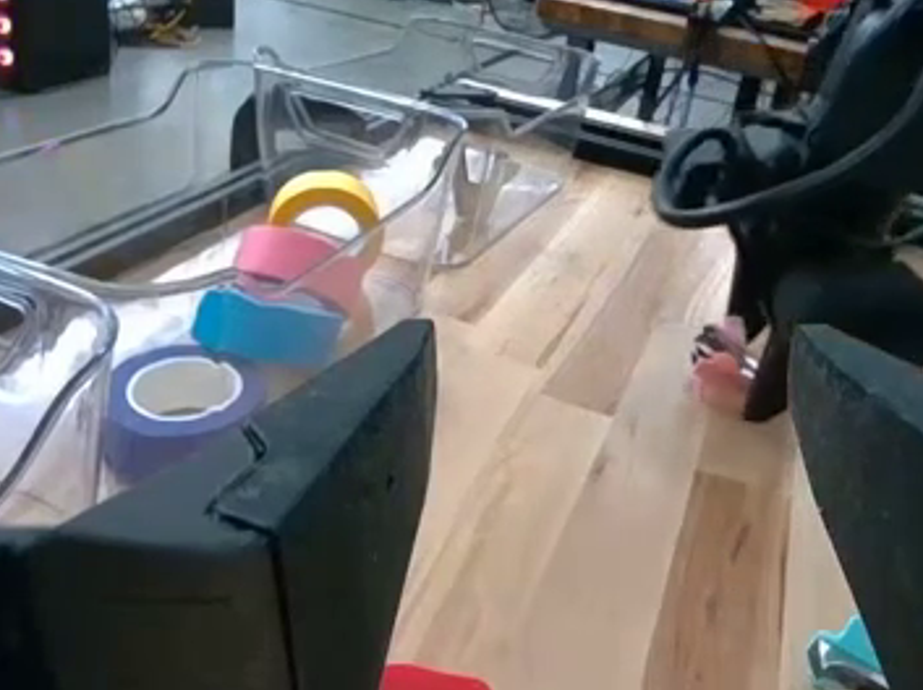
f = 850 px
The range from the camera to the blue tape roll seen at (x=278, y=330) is 37 cm.
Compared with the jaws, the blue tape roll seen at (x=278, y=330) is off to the left.
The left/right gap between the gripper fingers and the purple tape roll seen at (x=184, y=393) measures 15 cm to the left.
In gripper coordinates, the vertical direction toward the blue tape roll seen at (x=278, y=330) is down.
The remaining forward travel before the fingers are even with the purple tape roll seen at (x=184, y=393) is 19 cm.
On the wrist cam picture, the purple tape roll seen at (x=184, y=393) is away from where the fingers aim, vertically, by 12 cm down.
